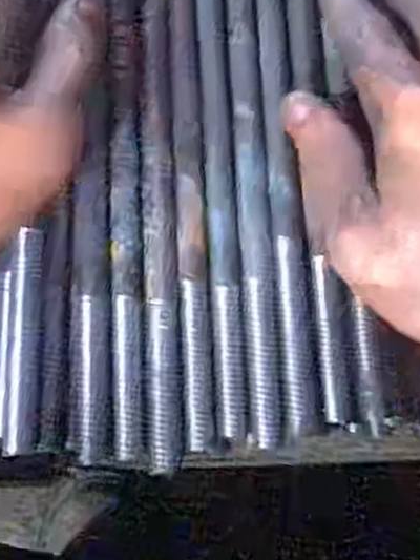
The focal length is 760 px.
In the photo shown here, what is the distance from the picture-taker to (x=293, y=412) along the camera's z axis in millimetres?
275

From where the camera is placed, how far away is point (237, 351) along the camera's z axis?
0.281m

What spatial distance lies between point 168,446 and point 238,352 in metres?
0.041

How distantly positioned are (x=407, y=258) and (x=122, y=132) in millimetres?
120

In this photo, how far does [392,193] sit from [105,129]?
11.4 cm

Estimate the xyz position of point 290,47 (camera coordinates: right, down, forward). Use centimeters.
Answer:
(3.3, -9.4, 30.0)

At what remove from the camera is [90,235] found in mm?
284

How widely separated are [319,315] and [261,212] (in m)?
0.044

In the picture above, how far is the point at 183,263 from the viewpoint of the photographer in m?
0.283

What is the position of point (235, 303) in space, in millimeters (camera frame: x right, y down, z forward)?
(9, 8, 282)

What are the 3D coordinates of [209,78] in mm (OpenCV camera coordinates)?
(0, -81, 297)

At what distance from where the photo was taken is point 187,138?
29.2 centimetres

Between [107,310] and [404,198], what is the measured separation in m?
0.114

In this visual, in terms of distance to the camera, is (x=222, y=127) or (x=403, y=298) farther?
(x=222, y=127)

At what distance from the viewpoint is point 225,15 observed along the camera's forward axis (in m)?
0.303

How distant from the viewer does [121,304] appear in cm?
28.1

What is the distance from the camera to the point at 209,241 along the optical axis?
0.285 m

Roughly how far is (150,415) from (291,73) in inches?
5.60

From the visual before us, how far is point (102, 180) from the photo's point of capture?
288 mm

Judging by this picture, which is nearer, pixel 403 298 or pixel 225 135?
pixel 403 298
